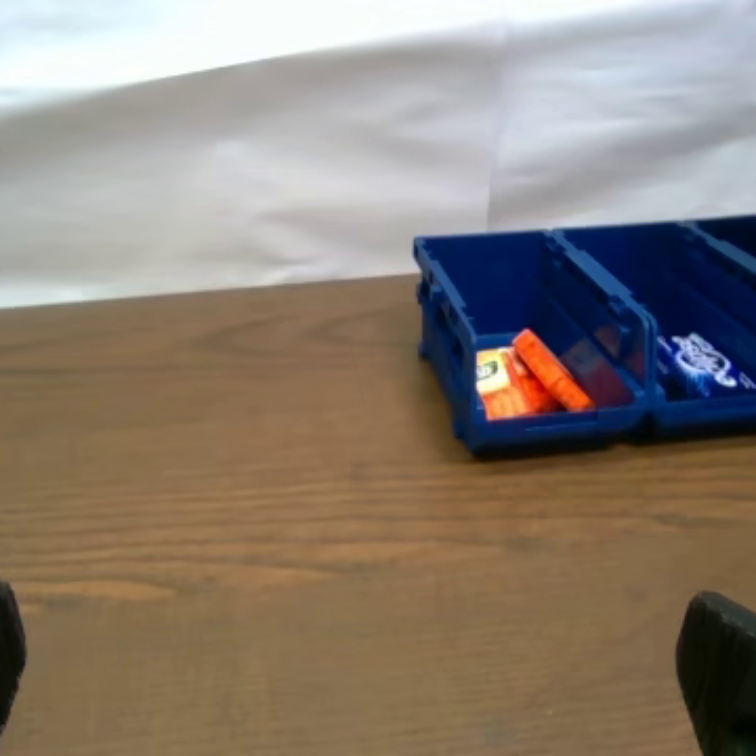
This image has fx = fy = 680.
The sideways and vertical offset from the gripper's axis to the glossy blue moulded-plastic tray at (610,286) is 0.14 m right and 0.05 m down.
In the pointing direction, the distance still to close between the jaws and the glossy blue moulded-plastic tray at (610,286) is 0.31 m.
